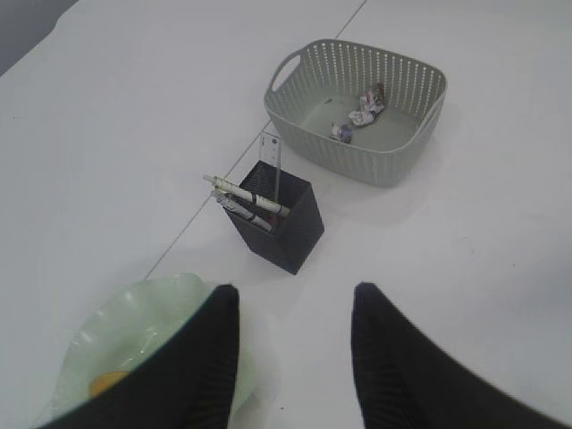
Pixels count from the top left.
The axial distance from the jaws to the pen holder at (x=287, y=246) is 32.9 cm.
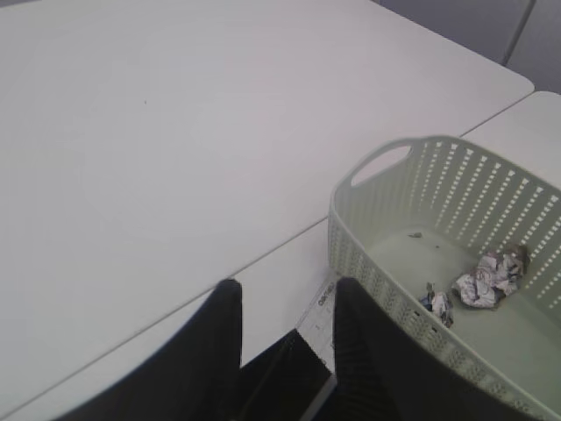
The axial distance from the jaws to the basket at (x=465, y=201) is 23.6 cm.
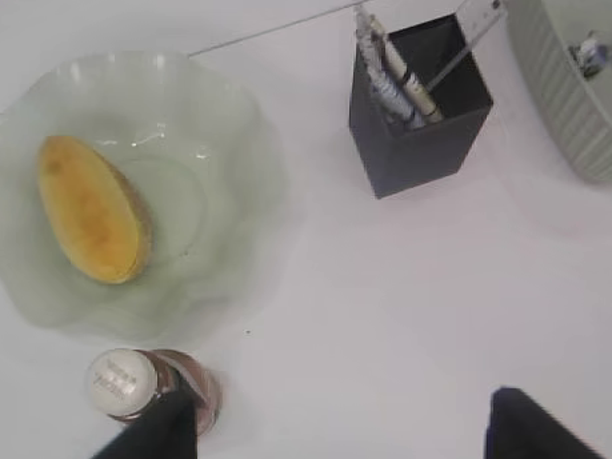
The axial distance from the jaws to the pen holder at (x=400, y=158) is 35.2 cm.
